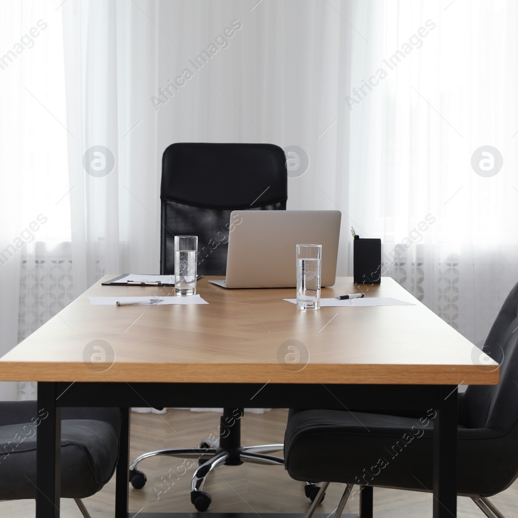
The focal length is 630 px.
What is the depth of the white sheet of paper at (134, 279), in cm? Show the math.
Edge pixels: (104, 282), (174, 283)
Physical span ≈ 23.1 cm
Span in pixels = √((174 − 104)² + (283 − 282)²) = 70 px
Depth = focal length × physical span / span in pixels = 630 × 23.1 / 70 = 207.9 cm
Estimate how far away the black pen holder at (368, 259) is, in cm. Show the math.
Edge pixels: (367, 238), (367, 283)
Physical span ≈ 14.4 cm
Span in pixels = 283 − 238 = 45 px
Depth = focal length × physical span / span in pixels = 630 × 14.4 / 45 = 201.6 cm
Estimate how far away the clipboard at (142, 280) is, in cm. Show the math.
Edge pixels: (102, 282), (174, 284)
Physical span ≈ 22.5 cm
Span in pixels = √((174 − 102)² + (284 − 282)²) = 72 px
Depth = focal length × physical span / span in pixels = 630 × 22.5 / 72 = 196.9 cm
